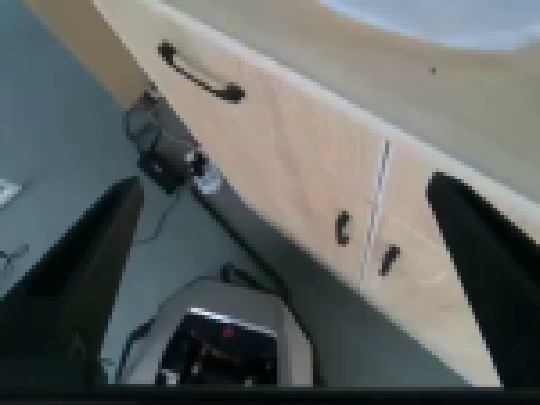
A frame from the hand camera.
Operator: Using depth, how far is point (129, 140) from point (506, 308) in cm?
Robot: approximately 150 centimeters
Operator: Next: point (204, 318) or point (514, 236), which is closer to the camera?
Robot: point (514, 236)
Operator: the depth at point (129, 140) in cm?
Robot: approximately 143 centimeters
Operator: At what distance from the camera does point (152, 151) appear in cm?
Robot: approximately 137 centimeters
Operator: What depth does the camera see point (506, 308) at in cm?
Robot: approximately 9 centimeters
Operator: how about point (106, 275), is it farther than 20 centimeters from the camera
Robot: no
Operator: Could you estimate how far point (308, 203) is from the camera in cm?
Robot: approximately 56 centimeters
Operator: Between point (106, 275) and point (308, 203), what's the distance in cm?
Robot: approximately 48 centimeters
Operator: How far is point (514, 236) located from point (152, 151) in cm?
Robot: approximately 139 centimeters
